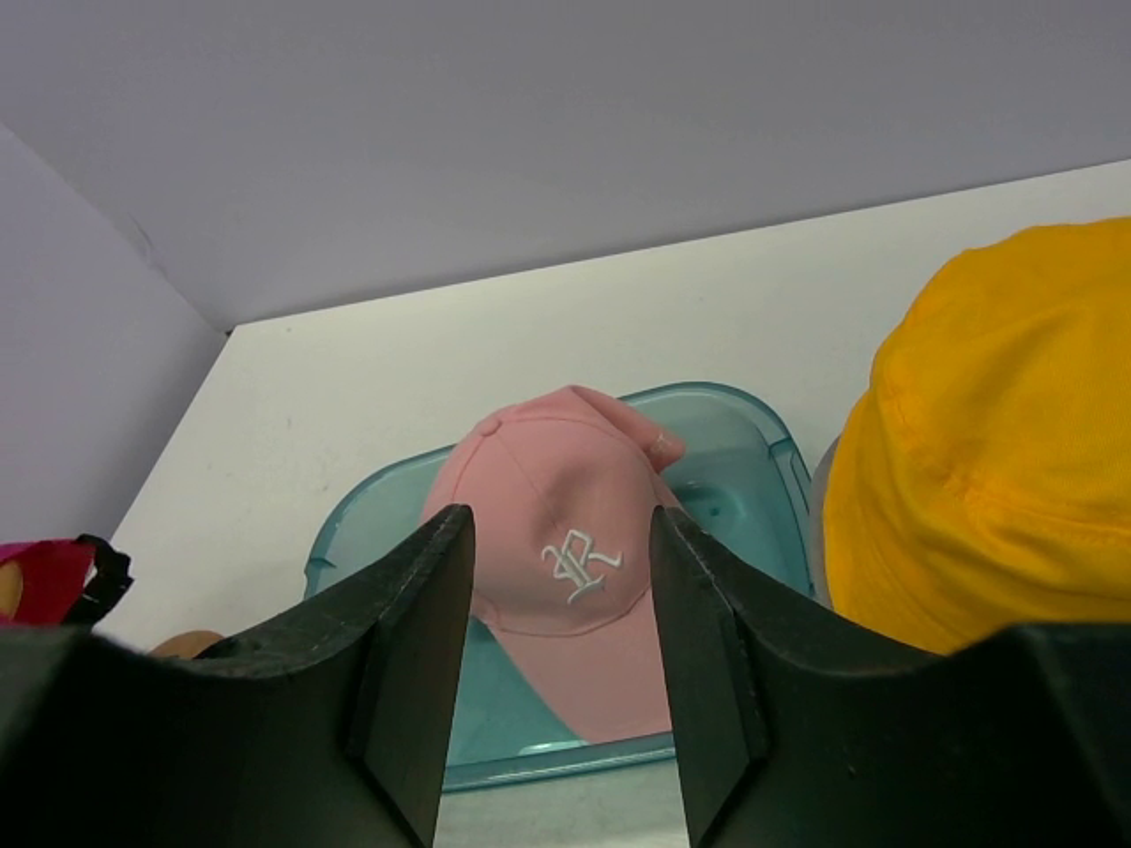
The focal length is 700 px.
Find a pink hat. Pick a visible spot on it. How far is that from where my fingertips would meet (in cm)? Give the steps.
Where the fingertips would meet: pixel (548, 509), depth ≈ 14.9 cm
Pink hat: pixel (555, 476), depth ≈ 42.6 cm
Forward = object depth − fingertip depth = 42.6 − 14.9 = 27.7 cm
Right of the fingertips ≈ -0.1 cm
Down from the fingertips ≈ 1.4 cm
Distance = √(forward² + right² + down²) = √(27.7² + (-0.1)² + 1.4²) = 27.7 cm
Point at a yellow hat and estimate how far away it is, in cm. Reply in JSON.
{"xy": [976, 516], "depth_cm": 23.3}
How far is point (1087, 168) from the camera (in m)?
0.590
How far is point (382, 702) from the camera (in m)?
0.079
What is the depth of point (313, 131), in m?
0.703
